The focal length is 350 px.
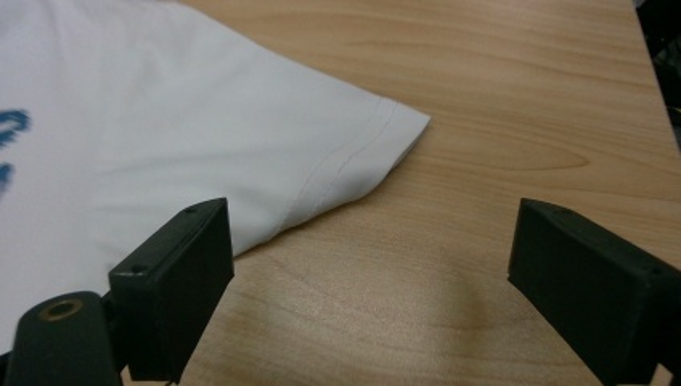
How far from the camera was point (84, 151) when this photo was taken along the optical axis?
0.437 feet

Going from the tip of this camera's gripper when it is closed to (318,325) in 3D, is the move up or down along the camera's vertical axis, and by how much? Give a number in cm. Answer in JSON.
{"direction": "down", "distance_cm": 3.4}

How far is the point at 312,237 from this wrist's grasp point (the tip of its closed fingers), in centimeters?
2.2

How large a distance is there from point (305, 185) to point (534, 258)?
7.7 centimetres

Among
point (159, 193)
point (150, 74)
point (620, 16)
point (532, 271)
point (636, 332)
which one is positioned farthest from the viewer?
point (620, 16)

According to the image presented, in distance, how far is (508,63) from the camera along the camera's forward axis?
16.3 centimetres

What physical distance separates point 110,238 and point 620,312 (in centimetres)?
14.0

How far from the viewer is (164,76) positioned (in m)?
0.153

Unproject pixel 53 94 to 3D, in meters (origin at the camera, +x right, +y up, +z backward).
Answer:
(-0.121, 0.042, -0.146)

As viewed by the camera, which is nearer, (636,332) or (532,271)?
(636,332)

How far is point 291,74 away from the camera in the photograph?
0.155m

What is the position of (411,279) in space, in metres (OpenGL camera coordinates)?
(0.024, -0.028, -0.115)

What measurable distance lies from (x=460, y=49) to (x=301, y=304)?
0.450 ft

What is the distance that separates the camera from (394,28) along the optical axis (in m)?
0.172

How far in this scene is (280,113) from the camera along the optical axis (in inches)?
5.71

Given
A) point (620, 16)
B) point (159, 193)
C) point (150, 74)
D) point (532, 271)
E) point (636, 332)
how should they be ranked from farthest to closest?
point (620, 16) > point (150, 74) > point (159, 193) > point (532, 271) > point (636, 332)

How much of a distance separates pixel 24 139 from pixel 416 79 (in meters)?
0.162

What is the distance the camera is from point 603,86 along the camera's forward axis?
157 mm

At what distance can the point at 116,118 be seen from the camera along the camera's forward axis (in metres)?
0.141

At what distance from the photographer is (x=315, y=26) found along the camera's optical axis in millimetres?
171

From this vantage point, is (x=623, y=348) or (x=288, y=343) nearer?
(x=623, y=348)

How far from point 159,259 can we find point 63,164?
0.330ft

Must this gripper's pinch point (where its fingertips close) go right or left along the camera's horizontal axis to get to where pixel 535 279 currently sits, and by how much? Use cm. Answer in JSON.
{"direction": "right", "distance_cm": 3.8}

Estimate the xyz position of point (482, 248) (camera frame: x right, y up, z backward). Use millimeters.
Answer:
(49, -19, -120)

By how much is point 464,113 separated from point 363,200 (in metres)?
0.061

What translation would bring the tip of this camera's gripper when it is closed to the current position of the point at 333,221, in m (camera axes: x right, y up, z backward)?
(-0.011, -0.003, -0.011)
